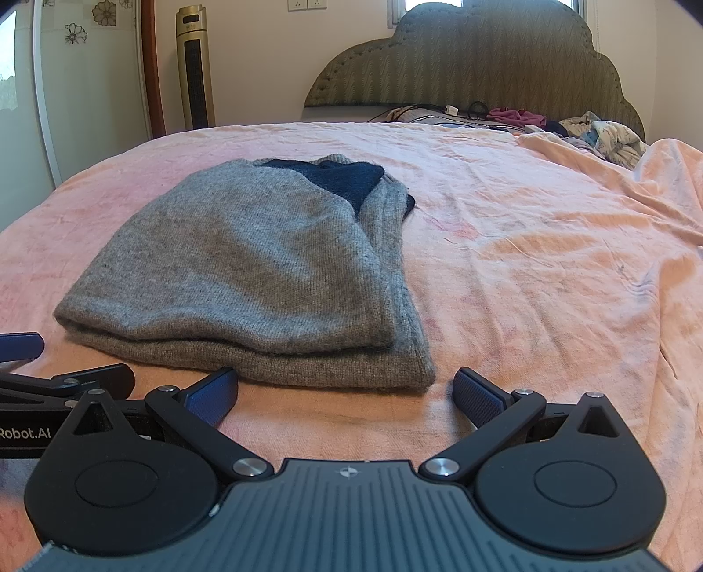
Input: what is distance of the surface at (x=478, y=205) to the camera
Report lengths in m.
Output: 0.296 metres
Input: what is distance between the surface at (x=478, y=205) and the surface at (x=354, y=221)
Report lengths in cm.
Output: 17.1 centimetres
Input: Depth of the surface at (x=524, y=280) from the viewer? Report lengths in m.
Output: 0.198 metres
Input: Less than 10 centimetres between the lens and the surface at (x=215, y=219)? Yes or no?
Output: no
